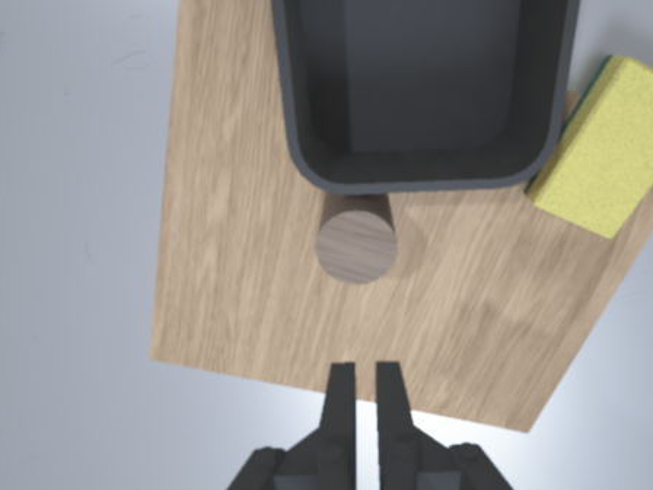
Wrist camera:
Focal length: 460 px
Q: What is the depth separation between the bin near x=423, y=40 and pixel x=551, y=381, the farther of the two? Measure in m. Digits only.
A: 0.108
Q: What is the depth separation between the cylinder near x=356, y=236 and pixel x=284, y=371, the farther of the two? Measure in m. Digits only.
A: 0.135
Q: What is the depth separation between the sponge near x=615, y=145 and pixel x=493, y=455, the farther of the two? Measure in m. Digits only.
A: 0.155
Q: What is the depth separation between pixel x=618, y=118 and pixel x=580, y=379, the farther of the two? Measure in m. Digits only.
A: 0.117
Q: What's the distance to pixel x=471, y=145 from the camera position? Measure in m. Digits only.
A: 0.289
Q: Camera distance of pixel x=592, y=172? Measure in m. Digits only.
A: 0.270
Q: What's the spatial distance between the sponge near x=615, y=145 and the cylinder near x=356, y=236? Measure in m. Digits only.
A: 0.168
